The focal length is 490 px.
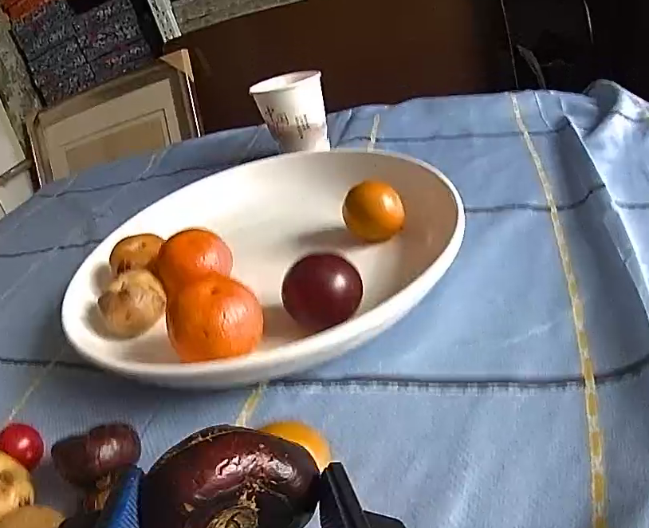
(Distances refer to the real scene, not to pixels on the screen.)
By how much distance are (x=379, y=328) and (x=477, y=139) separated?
0.319 m

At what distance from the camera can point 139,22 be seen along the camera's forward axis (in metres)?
1.347

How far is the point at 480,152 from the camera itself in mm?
431

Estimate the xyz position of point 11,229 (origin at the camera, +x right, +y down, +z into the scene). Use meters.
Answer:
(-0.421, -0.064, 0.575)

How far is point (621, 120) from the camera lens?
40.8cm

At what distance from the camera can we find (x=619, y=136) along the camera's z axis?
1.282 ft

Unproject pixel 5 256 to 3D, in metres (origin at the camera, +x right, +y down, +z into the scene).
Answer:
(-0.380, -0.023, 0.506)

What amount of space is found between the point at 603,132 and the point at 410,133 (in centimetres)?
19.9

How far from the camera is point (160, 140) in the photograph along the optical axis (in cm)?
136.3

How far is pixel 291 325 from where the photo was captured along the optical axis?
25.9cm

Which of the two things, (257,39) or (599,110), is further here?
(257,39)

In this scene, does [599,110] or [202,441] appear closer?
[202,441]

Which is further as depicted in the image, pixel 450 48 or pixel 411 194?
pixel 450 48

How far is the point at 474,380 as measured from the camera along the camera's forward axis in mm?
212

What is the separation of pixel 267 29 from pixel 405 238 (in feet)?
3.718

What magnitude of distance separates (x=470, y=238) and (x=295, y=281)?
0.442 ft

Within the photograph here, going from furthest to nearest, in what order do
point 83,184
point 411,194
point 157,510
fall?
point 83,184 → point 411,194 → point 157,510

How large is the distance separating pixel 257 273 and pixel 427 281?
0.133m

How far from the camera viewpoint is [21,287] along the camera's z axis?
411mm

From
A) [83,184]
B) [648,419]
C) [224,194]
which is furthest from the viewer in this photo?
[83,184]

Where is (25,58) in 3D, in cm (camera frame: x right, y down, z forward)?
(-103.4, -81.4, 145.4)

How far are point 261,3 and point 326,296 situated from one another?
4.154 feet

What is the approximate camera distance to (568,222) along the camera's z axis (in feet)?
1.004
